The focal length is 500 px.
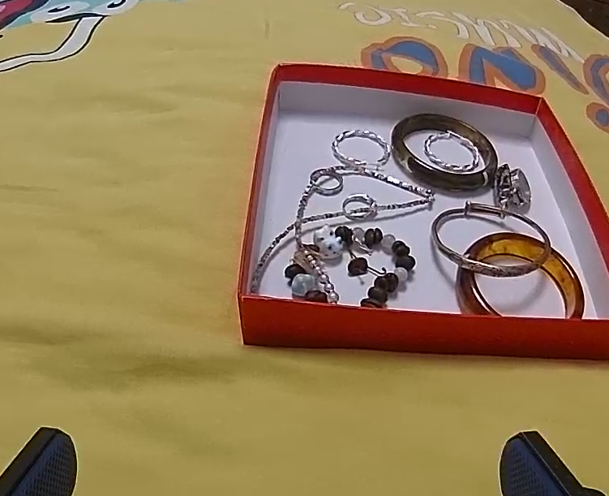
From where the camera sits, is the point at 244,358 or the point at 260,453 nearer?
the point at 260,453

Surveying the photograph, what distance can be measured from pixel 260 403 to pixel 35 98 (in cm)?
35.6

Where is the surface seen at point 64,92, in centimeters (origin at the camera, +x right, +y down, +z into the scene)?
(-21.1, -14.2, 39.5)

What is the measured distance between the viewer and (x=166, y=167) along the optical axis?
0.315m

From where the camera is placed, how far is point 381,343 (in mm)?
218

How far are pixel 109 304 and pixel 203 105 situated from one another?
0.186m

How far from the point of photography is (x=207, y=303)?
0.241m

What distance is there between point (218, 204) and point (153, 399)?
5.00 inches

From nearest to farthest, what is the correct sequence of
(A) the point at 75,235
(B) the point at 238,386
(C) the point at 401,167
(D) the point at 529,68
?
(B) the point at 238,386 → (A) the point at 75,235 → (C) the point at 401,167 → (D) the point at 529,68

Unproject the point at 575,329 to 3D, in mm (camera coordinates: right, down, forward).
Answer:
(128, 36, 208)

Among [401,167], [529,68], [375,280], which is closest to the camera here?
[375,280]

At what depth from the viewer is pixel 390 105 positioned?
0.353 m

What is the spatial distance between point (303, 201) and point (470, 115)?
0.156 metres

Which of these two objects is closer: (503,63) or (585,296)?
(585,296)

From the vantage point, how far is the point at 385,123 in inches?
13.97

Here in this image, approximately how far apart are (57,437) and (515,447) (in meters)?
0.101

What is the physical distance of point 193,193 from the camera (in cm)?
29.7

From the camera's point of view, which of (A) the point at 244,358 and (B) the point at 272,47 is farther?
(B) the point at 272,47

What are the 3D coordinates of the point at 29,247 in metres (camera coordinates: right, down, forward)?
(-0.165, -0.003, 0.270)

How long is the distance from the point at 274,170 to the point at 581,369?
0.702ft

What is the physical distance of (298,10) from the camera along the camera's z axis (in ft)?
1.726

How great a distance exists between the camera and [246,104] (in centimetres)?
36.5

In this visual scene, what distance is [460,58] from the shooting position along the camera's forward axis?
0.444 metres
